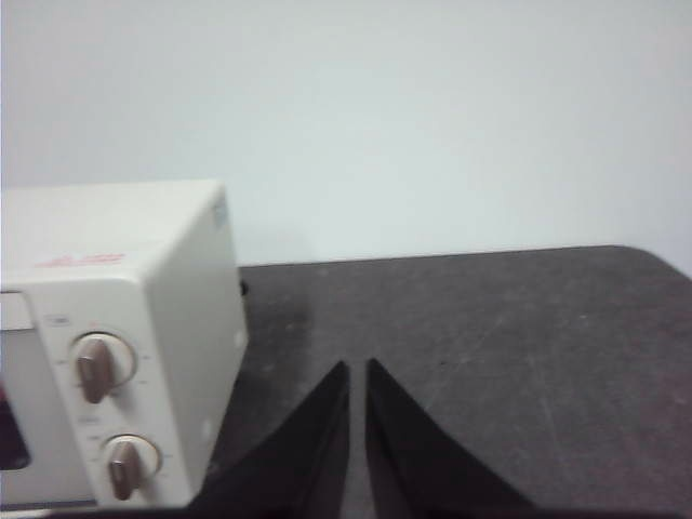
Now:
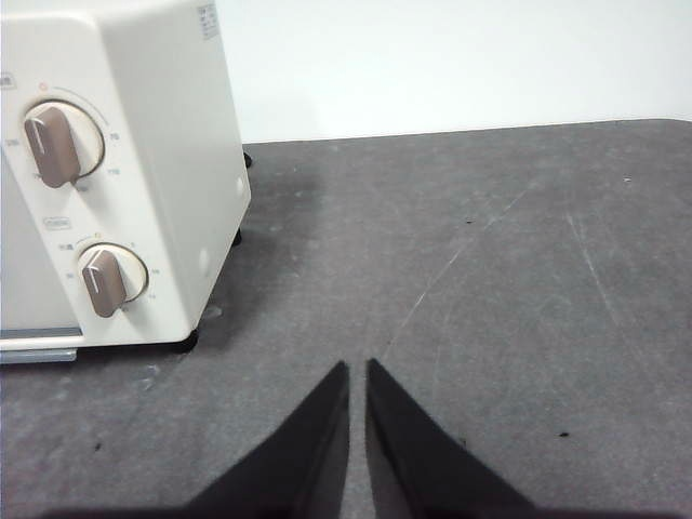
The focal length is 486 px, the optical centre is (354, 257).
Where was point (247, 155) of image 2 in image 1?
[243, 282]
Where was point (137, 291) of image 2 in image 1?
[151, 472]
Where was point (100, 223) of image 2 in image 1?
[125, 420]
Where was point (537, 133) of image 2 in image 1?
[505, 260]
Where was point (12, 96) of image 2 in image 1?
[66, 330]
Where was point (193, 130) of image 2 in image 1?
[203, 317]
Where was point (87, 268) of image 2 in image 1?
[112, 462]
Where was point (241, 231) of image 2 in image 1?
[237, 371]
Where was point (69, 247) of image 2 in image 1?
[96, 438]
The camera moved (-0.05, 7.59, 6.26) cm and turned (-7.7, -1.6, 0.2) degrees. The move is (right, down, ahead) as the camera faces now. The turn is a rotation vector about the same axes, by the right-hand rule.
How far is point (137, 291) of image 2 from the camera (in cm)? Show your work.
Same point in image 1: (151, 472)
Lens distortion: small
With the camera's turn undone = (151, 472) rotated by (7.7, 1.6, -0.2) degrees = (177, 397)
Parallax in y = 397 - 291 = 106 px
Pixels from centre = 397 - 257 = 140 px
Depth = (focal length * move down - pixels from centre * move ahead) / parallax = (486 * 7.59 - 140 * 6.26) / 106 = (3688.74 - 876.4) / 106 = 2812.34 / 106 = 26.5 cm
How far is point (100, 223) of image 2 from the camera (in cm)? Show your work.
Same point in image 1: (125, 420)
Lens distortion: small
With the camera's turn undone = (125, 420) rotated by (7.7, 1.6, -0.2) degrees = (149, 349)
Parallax in y = 349 - 223 = 126 px
Pixels from centre = 349 - 257 = 92 px
Depth = (focal length * move down - pixels from centre * move ahead) / parallax = (486 * 7.59 - 92 * 6.26) / 126 = (3688.74 - 575.92) / 126 = 3112.82 / 126 = 24.7 cm
